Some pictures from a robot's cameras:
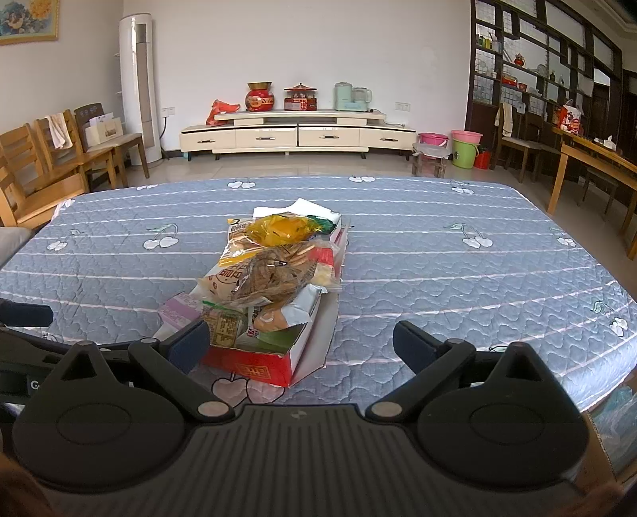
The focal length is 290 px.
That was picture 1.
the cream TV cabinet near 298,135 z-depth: 2.45 m
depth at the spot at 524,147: 2.06 m
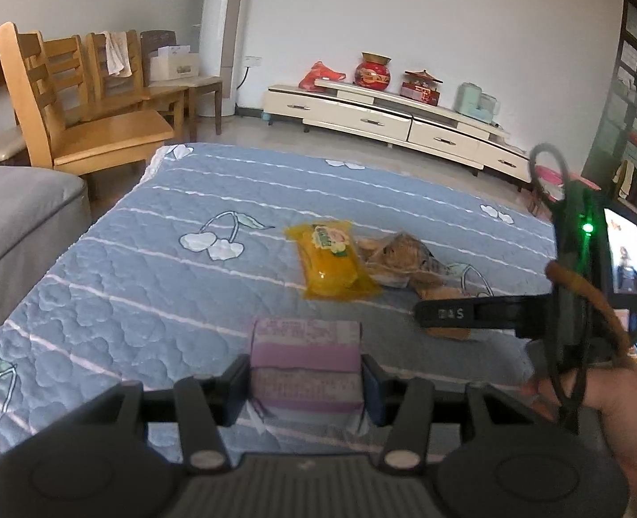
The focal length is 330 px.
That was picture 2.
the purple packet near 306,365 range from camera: 0.12 m
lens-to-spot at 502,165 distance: 2.18 m
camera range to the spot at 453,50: 2.04 m
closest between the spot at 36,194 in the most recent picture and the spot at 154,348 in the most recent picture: the spot at 154,348 in the most recent picture
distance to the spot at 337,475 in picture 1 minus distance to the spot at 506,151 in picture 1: -2.39 m
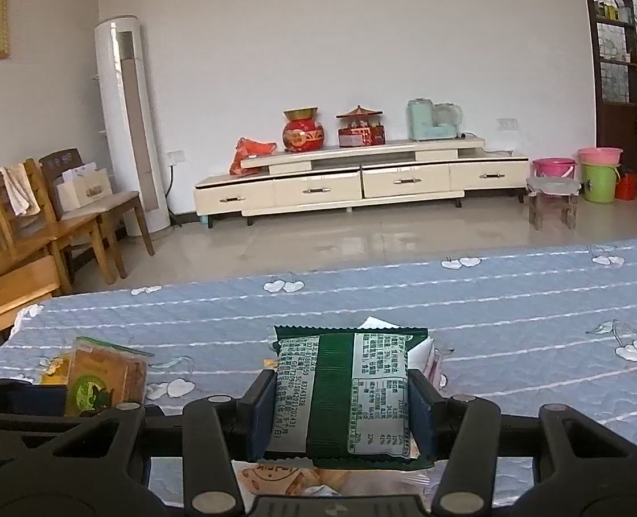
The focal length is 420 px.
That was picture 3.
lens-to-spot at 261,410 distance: 0.10 m
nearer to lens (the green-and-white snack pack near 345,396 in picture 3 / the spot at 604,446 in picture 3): the spot at 604,446 in picture 3
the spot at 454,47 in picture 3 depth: 2.41 m
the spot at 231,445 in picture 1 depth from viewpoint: 0.05 m
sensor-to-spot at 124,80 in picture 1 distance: 2.33 m
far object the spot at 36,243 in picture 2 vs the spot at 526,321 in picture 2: the spot at 36,243 in picture 2
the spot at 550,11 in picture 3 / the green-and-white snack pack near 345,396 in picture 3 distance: 3.07 m
